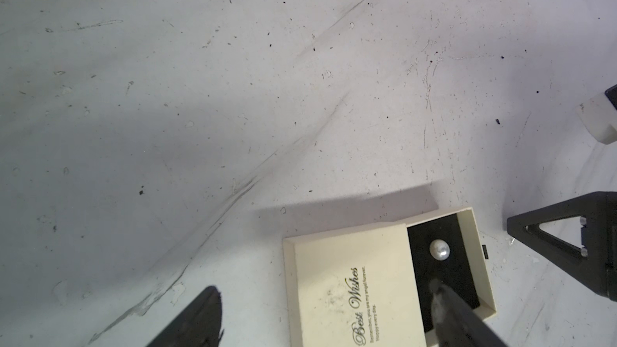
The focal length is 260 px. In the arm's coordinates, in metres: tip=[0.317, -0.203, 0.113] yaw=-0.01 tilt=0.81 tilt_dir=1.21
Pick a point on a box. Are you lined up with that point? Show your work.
Box: at (358, 273)
Going straight down, the gripper lands at: (295, 276)
Offset right in the image ≈ 0.039 m
Offset up in the image ≈ -0.001 m
Image right, in the arm's axes = (cos(yaw), sin(yaw)) = (cos(-0.01), sin(-0.01)) = (1.000, -0.010)
Image up, in the arm's axes = (-sin(yaw), cos(yaw)) = (0.010, 1.000)
Move = offset right × image right + offset up × image up = 0.039 × (1.000, -0.010) + (-0.001) × (0.010, 1.000) = (0.039, -0.001) m
New position = tip + move = (0.317, -0.203) + (0.039, -0.001) = (0.356, -0.204) m
Distance to move = √(0.039² + (-0.001)²) = 0.039 m
Lined up (within 0.02 m)? 0.039 ≥ 0.02, so no
